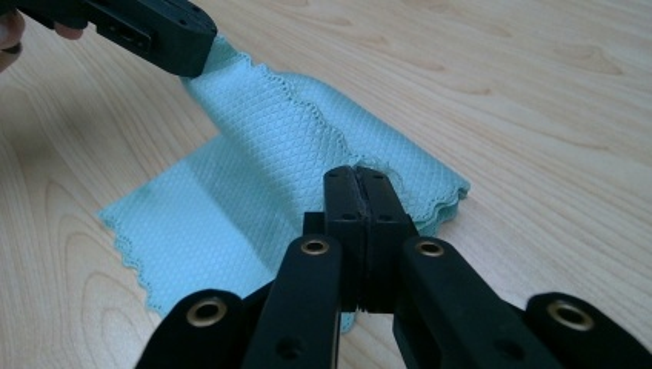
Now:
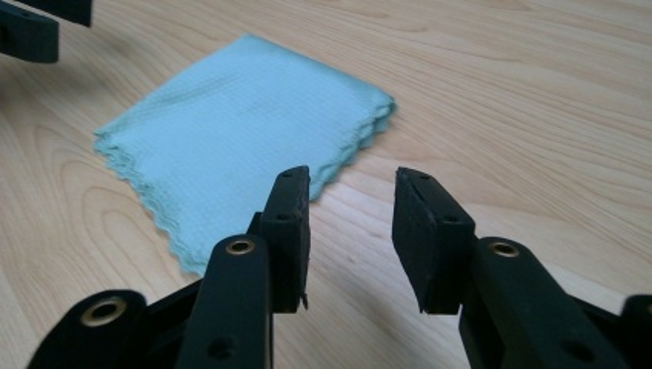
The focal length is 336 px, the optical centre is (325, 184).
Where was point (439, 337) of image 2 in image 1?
out of view
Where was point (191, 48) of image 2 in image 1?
hidden
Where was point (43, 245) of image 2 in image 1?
[35, 346]
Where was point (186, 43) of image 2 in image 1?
hidden
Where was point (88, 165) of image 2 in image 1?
[95, 240]
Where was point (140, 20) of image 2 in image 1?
hidden
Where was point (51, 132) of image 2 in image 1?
[62, 191]
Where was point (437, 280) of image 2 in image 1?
on the gripper
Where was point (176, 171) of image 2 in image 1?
[186, 264]
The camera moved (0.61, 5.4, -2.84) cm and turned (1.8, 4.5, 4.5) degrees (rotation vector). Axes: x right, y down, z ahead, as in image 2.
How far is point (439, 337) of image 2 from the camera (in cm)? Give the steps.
In image 1: out of view, so can't triangulate
Depth by eye ≈ 11.9 cm
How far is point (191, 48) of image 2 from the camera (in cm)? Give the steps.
In image 1: hidden, so can't triangulate
Depth by eye ≈ 24.6 cm
